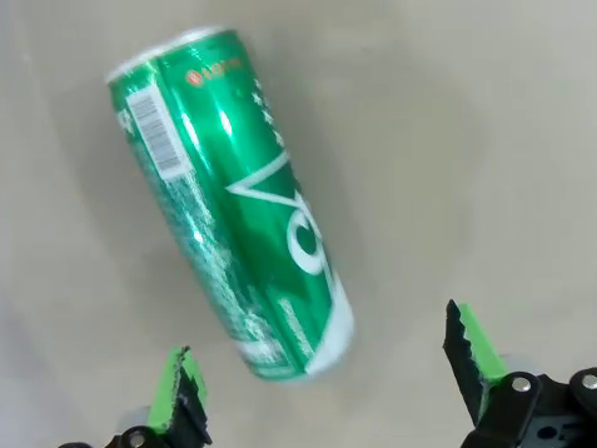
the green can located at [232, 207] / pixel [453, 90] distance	12.2 cm
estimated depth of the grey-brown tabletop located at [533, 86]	19.8 cm
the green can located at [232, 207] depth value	14.3 cm
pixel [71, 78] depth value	18.5 cm
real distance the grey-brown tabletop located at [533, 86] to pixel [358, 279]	13.4 cm
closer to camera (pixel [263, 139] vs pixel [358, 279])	pixel [263, 139]
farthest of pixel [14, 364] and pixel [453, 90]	pixel [14, 364]
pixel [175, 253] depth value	21.7 cm
